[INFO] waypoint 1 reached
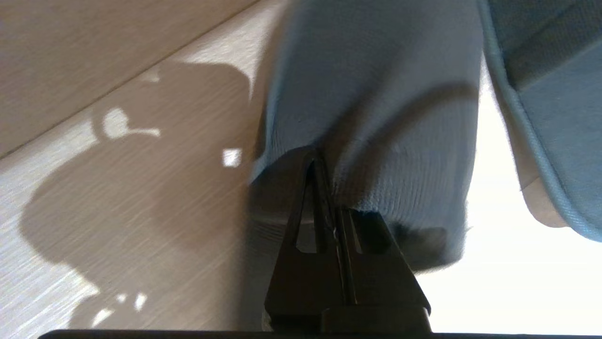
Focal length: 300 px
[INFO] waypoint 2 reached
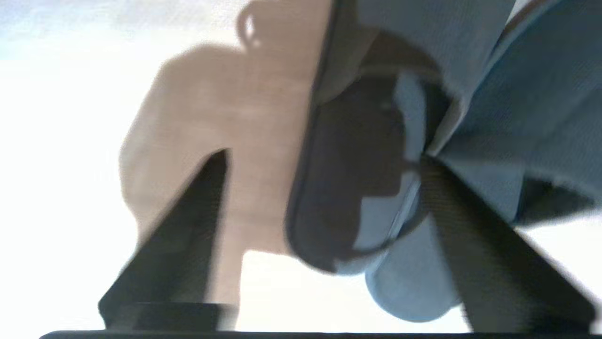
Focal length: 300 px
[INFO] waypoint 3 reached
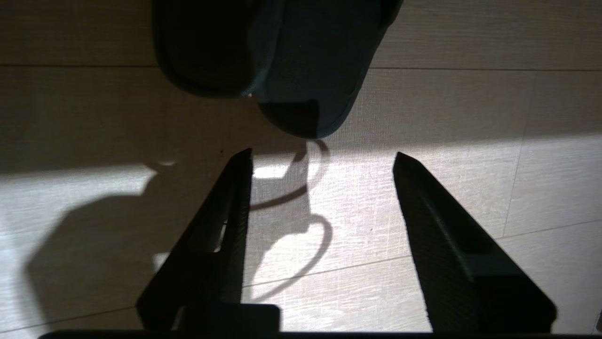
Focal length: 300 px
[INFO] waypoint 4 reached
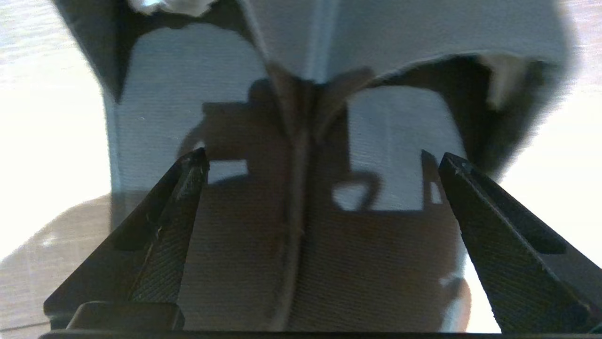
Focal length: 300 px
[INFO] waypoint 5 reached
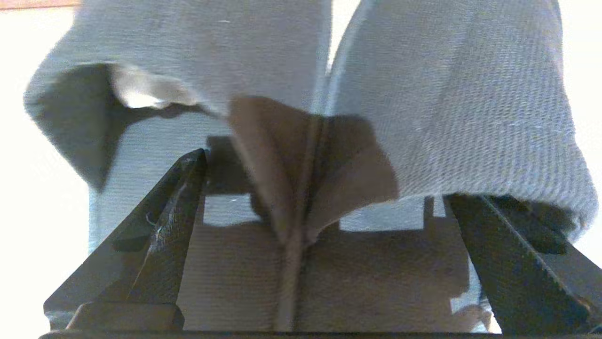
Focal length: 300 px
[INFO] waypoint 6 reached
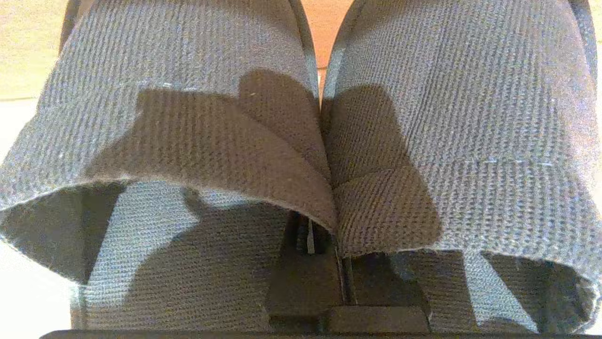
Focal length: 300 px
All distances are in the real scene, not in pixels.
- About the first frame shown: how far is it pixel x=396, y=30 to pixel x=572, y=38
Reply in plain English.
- Close to 0.108 m.
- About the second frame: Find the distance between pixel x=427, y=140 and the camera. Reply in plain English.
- Roughly 0.214 m.
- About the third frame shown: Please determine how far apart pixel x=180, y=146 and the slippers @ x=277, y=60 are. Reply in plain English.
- approx 0.100 m
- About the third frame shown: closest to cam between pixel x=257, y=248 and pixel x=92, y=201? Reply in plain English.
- The nearer one is pixel x=92, y=201.
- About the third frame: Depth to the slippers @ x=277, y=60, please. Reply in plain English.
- 0.221 m, roughly.
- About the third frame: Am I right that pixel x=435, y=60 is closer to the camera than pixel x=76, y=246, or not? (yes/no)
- No
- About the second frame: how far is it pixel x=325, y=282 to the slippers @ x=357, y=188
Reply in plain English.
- Estimated: 0.092 m.
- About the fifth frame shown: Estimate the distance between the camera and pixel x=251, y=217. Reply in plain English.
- 0.120 m from the camera.
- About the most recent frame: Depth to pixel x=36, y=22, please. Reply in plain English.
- Roughly 0.196 m.
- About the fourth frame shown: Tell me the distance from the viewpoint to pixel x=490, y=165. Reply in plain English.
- Maybe 0.104 m.
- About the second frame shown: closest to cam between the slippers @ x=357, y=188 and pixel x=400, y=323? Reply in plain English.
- The slippers @ x=357, y=188 are closer to the camera.
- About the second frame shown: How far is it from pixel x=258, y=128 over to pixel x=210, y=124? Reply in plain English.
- Roughly 0.035 m in a straight line.
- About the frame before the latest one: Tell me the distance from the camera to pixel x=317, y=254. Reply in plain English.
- About 0.115 m from the camera.
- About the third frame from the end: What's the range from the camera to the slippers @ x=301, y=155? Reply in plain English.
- 0.103 m, roughly.
